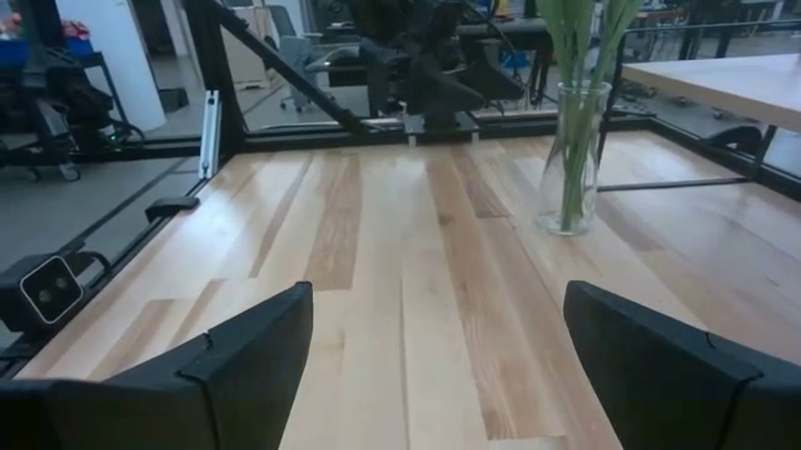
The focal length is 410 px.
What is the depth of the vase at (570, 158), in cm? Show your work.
Real size ~ 14.3 cm
Edges: (561, 233), (580, 87)
Size in the image = sqrt((580 - 561)**2 + (233 - 87)**2) = 147 px
Depth = focal length * real size / size in the image = 410 * 14.3 / 147 = 39.9 cm
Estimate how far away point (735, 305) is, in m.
0.310
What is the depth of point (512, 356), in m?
0.278
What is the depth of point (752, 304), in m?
0.310
